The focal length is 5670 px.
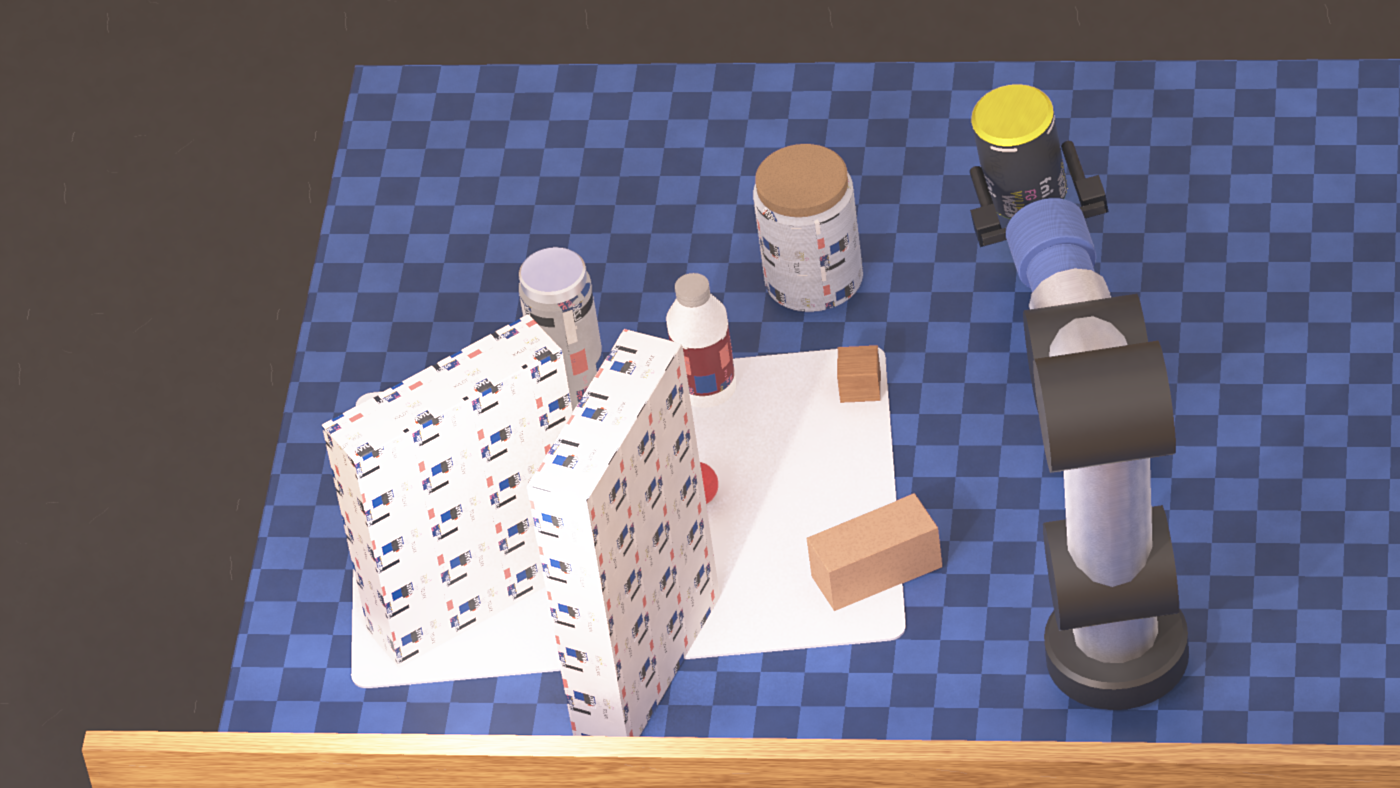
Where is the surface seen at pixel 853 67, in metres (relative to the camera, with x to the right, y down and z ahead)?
(0.145, -0.308, 5.355)

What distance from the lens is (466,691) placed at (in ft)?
15.961

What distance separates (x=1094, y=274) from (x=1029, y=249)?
66mm

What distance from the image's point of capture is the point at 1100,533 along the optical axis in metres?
4.621

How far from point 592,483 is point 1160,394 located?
0.468 m

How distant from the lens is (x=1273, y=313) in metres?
5.076

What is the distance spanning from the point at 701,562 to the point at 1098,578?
1.199ft

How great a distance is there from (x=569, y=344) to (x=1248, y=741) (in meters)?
0.718

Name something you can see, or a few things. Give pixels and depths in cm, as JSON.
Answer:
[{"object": "jar", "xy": [807, 228], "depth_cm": 505.3}, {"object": "bottle", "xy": [702, 341], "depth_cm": 500.3}]

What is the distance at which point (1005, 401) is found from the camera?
503.5 centimetres

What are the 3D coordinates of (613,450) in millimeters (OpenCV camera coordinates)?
(-70, 46, 4602)

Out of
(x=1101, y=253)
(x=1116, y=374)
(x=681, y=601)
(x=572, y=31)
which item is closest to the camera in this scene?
(x=1116, y=374)

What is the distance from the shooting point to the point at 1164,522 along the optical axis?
15.420ft

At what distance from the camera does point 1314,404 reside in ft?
16.386

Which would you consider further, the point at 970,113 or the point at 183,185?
the point at 183,185

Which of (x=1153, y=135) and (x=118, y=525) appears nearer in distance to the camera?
(x=1153, y=135)

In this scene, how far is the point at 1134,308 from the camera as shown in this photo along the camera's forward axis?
4926mm

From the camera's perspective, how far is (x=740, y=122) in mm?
5319
